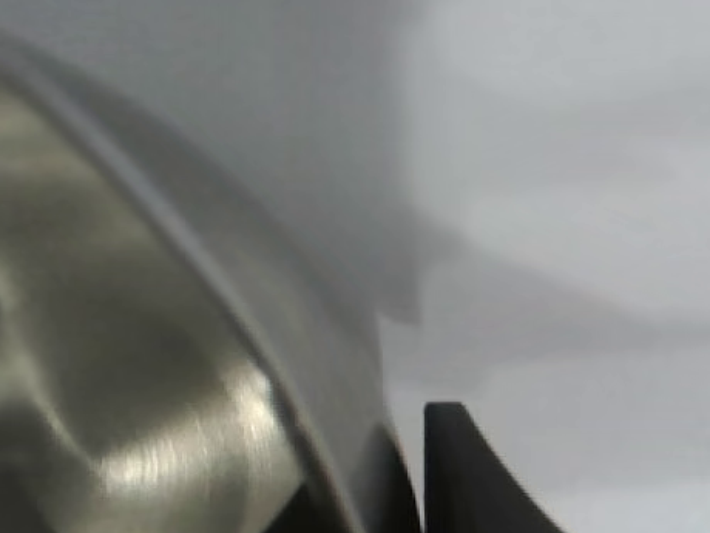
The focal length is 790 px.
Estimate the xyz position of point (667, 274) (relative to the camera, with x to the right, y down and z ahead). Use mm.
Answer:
(63, 2, 158)

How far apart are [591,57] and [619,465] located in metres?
0.09

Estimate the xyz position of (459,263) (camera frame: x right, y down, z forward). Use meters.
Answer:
(0.023, -0.001, 0.175)

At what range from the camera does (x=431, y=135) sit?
0.570ft

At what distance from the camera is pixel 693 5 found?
0.493 feet

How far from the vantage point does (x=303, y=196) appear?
0.19m

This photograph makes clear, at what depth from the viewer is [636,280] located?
0.16m

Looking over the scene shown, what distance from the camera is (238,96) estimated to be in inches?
7.50

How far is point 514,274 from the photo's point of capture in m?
0.17

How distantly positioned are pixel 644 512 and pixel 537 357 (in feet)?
0.13

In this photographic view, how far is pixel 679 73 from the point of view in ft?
0.50

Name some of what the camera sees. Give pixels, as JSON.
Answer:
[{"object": "bowl wall", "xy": [76, 373]}]

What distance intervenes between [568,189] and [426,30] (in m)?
0.05

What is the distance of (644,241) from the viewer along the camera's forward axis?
6.27 inches

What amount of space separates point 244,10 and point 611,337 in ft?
0.37

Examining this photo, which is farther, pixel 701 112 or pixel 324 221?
pixel 324 221
